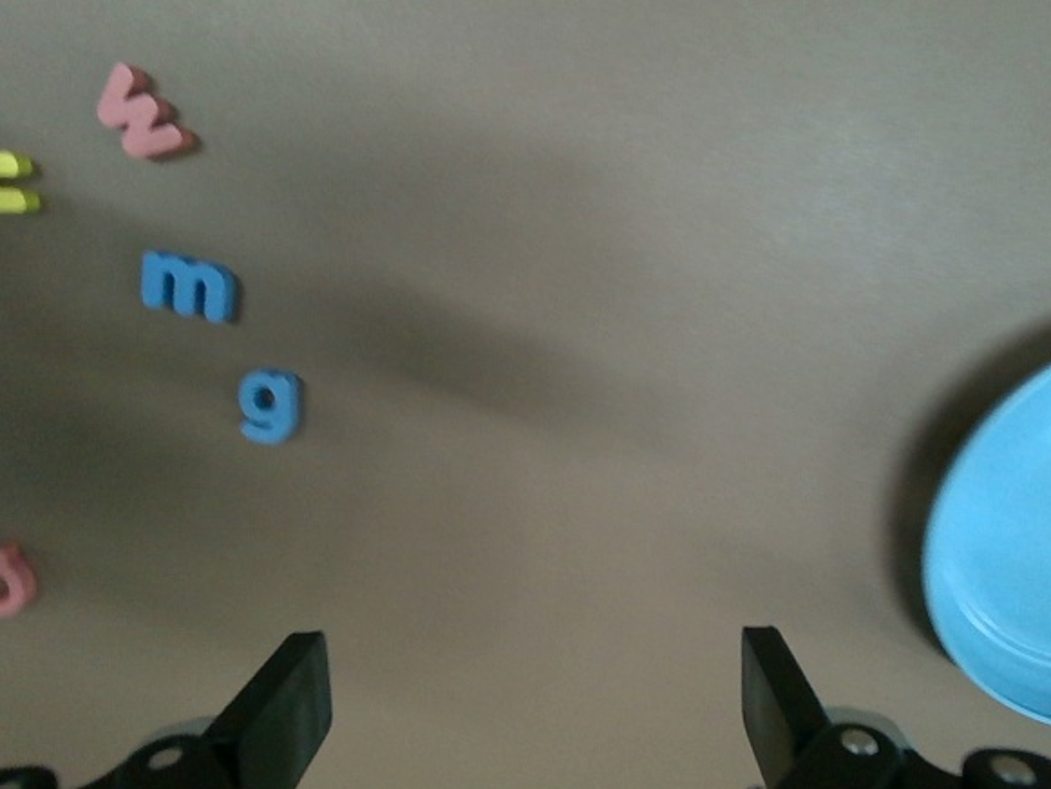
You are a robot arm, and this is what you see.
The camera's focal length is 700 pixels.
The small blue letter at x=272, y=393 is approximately 0.03 meters in width.
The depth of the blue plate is 0.31 meters.
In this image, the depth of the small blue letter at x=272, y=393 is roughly 0.32 meters.
